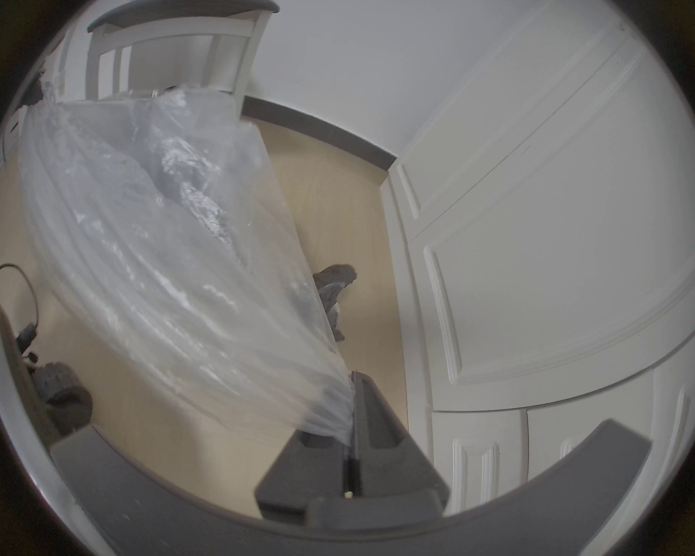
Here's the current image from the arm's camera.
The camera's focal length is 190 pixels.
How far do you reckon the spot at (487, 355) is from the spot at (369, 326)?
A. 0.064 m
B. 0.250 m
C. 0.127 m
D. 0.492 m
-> B
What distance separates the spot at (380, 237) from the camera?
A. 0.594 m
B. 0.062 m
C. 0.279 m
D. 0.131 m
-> A
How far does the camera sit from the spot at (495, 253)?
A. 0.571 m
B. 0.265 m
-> B
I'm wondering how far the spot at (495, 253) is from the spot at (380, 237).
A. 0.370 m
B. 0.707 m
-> A
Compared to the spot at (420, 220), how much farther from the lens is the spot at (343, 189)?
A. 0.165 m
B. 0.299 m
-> A
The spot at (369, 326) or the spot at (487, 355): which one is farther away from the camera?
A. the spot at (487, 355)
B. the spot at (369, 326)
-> B
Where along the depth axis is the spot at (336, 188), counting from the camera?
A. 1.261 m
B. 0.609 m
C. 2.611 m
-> B
